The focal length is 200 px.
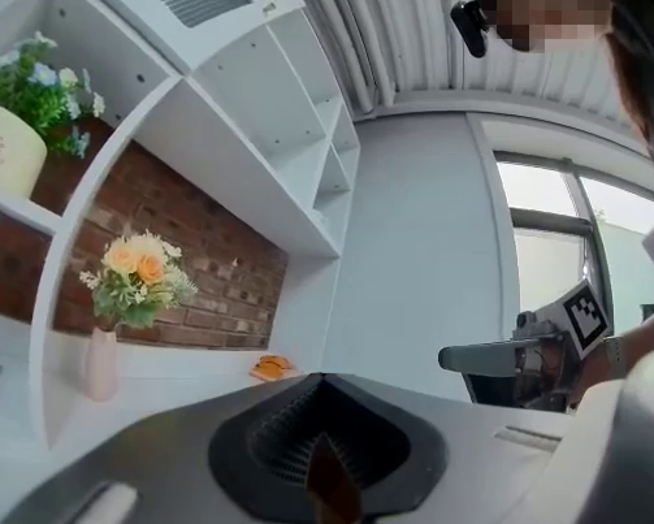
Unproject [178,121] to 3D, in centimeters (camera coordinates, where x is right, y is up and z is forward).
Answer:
(-26.3, 26.1, 26.4)

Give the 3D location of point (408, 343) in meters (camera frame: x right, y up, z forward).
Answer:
(0.384, -0.376, 0.827)

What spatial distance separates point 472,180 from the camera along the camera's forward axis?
1.02 meters

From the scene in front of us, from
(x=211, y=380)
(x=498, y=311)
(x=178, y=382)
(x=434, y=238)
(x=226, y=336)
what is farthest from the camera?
(x=434, y=238)

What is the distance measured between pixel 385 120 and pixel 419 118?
0.938 ft

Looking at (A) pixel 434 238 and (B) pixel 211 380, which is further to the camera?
(A) pixel 434 238

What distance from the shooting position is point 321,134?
615mm

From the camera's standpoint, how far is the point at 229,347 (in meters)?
0.66

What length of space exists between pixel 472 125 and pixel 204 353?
2.11 m

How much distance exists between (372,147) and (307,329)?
4.590ft

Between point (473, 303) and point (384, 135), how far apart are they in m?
1.37

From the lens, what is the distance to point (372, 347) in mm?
876

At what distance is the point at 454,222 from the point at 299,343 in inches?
39.22

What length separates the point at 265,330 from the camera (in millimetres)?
861

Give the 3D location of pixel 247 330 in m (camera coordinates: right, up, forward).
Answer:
(-0.333, -0.286, 0.754)

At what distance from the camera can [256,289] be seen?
80.4 centimetres

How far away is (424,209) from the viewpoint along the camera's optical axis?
1.05 meters

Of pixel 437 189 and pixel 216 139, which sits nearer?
pixel 216 139

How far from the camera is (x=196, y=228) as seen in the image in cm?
54.0

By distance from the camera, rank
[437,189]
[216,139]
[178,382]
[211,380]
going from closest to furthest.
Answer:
[216,139] → [178,382] → [211,380] → [437,189]

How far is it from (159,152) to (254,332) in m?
0.73

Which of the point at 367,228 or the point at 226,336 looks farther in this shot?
the point at 367,228

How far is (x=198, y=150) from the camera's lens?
0.34m
